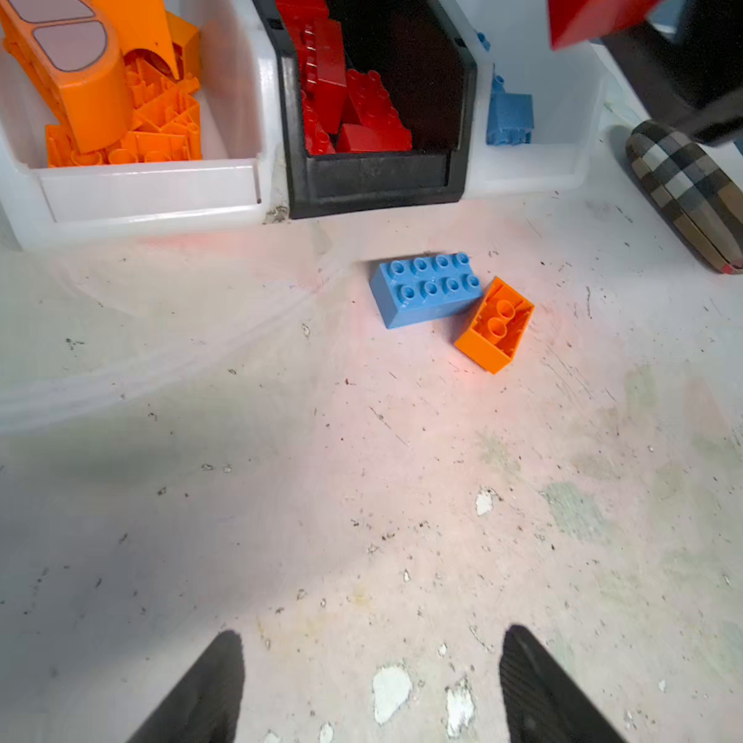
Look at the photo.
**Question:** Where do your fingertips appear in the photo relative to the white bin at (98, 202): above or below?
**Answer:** Below.

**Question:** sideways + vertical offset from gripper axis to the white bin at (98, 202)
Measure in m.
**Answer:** Left by 0.120 m; up by 0.077 m.

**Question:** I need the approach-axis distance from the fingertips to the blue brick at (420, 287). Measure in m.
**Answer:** Approx. 0.185 m.

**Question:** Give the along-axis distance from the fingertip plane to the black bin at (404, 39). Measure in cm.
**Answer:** Approx. 27.7 cm.

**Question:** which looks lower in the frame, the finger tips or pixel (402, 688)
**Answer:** Pixel (402, 688).

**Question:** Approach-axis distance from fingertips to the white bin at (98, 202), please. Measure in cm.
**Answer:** Approx. 13.7 cm.

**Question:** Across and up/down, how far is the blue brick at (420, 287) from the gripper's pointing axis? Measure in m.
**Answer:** Right by 0.029 m; up by 0.031 m.

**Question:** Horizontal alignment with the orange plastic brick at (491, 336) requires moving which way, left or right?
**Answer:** Right.

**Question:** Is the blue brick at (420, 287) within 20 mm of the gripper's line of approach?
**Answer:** No.

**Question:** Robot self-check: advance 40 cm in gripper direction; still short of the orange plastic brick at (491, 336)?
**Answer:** No.

